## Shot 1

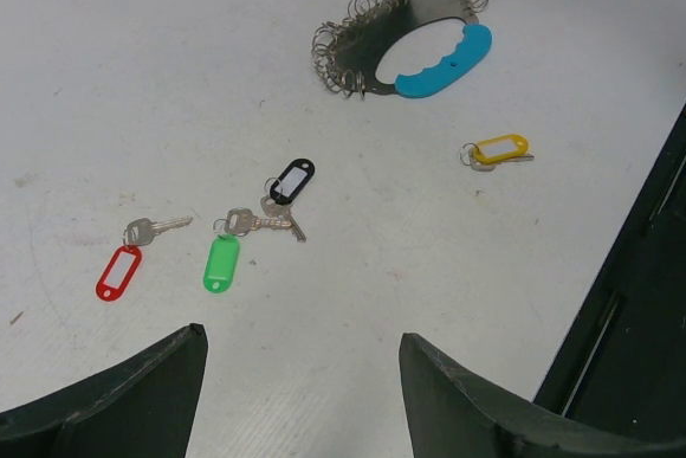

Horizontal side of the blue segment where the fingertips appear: left
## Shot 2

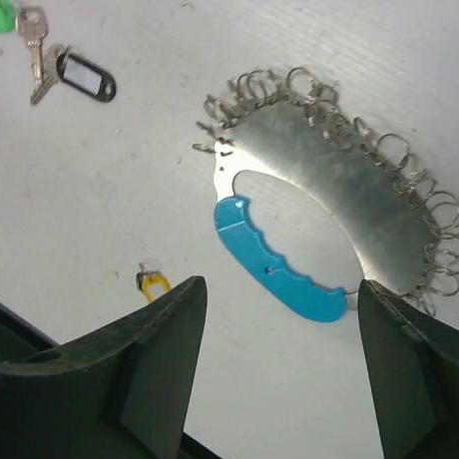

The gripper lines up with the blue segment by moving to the right.
